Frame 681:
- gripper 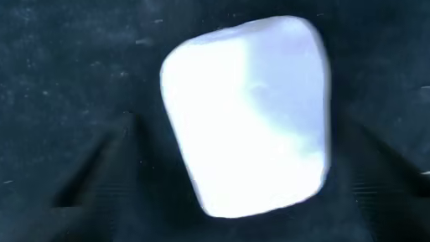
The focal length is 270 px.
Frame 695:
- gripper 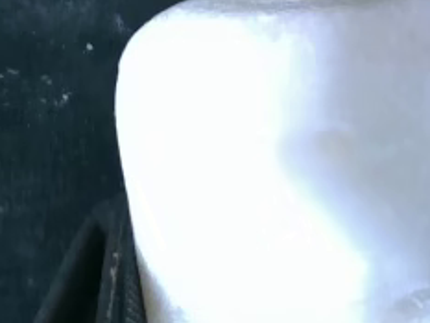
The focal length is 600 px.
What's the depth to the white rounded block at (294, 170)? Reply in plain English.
Relative to the camera, the white rounded block at (294, 170) sits at a depth of 9.6 centimeters.
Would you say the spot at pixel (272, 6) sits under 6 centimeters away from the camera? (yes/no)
no
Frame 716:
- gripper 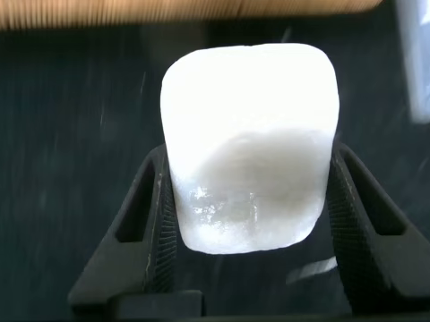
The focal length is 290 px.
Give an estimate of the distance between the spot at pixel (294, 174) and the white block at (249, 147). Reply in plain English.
The white block at (249, 147) lies at a distance from the spot at pixel (294, 174) of about 1.9 centimeters.
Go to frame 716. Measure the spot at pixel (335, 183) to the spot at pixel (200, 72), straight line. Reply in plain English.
Measured in 3D, the distance from the spot at pixel (335, 183) to the spot at pixel (200, 72) is 5.8 centimeters.
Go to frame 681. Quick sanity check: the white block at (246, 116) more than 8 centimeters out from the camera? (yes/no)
yes
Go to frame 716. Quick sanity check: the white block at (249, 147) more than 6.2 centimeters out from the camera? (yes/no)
yes
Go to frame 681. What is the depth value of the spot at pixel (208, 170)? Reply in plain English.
The spot at pixel (208, 170) has a depth from the camera of 11.3 centimeters.
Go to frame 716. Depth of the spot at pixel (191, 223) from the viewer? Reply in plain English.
The range from the camera to the spot at pixel (191, 223) is 10.8 centimeters.
